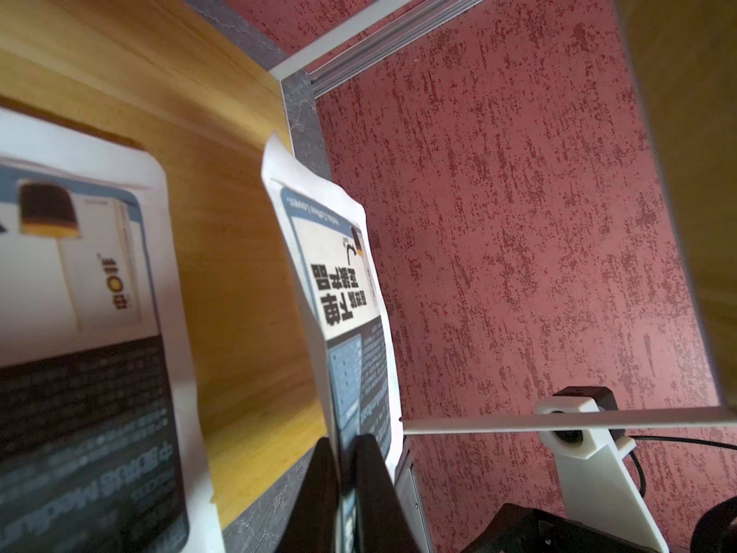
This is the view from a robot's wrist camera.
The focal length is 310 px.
quick q: the surface at (290, 164) farther from cam than the surface at (604, 194)? (Y/N)
Answer:
N
What distance separates the surface at (276, 173) from the camera? Round it.
Answer:
0.08 meters
Please report the distance between the lens and the surface at (703, 494). Round it.
Answer:
0.52 meters
What's the range from the camera to the surface at (324, 441)? Round it.
Answer:
0.09 meters
What is the depth value of the surface at (178, 371)? Round it.
Answer:
0.09 meters
I want to know how far the surface at (435, 480) is from the camera. Round it.
Answer:
0.68 meters
